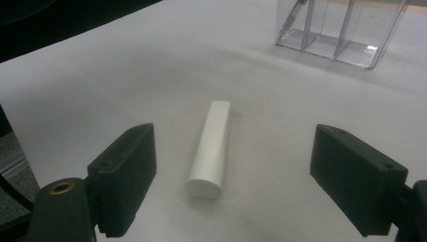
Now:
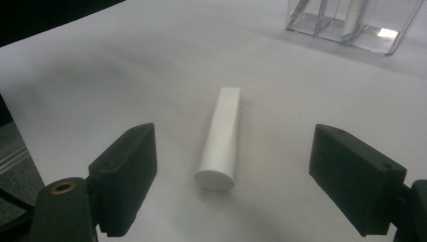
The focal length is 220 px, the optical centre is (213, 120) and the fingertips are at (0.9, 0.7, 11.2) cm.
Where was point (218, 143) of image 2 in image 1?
[207, 154]
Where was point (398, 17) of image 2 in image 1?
[377, 32]
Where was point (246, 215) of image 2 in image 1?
[234, 221]
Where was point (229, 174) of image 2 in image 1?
[217, 183]
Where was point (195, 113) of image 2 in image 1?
[188, 125]
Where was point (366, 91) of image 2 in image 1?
[348, 103]
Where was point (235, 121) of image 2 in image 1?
[223, 133]
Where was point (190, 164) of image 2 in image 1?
[181, 174]
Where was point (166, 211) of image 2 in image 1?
[158, 218]
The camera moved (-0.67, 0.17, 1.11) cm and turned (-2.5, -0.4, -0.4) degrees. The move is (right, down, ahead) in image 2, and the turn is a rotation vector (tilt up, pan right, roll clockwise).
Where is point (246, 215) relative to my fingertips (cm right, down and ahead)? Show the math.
In image 1: (234, 221)
Lens distortion: small
Without the rotation = (234, 221) rotated by (2.5, 0.4, 0.4) degrees = (234, 210)
Parallax in x = 234 - 246 = -12 px
Pixels from centre = 234 - 213 = 21 px
Depth = (focal length * move right - pixels from centre * move ahead) / parallax = (220 * (-0.67) - 21 * 1.11) / (-12) = (-147.4 - 23.31) / (-12) = -170.71 / (-12) = 14.2 cm
Right of the camera = (x - centre x) * depth / focal length = (246 - 213) * 14.2 / 220 = 2.1 cm
Down from the camera = (y - centre y) * depth / focal length = (215 - 120) * 14.2 / 220 = 6.1 cm
Offset = (right, down, depth) - fingertips = (2.1, 6.1, 14.2) - (0.9, 0.7, 11.2) = (1.2, 5.4, 3.0) cm
Between the fingers? no
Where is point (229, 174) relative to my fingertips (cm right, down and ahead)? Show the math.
In image 1: (217, 183)
Lens distortion: small
Without the rotation = (217, 183) rotated by (2.5, 0.4, 0.4) degrees = (218, 173)
Parallax in x = 218 - 229 = -11 px
Pixels from centre = 218 - 213 = 5 px
Depth = (focal length * move right - pixels from centre * move ahead) / parallax = (220 * (-0.67) - 5 * 1.11) / (-11) = (-147.4 - 5.55) / (-11) = -152.95 / (-11) = 13.9 cm
Right of the camera = (x - centre x) * depth / focal length = (229 - 213) * 13.9 / 220 = 1.0 cm
Down from the camera = (y - centre y) * depth / focal length = (174 - 120) * 13.9 / 220 = 3.4 cm
Offset = (right, down, depth) - fingertips = (1.0, 3.4, 13.9) - (0.9, 0.7, 11.2) = (0.1, 2.7, 2.7) cm
Between the fingers? no
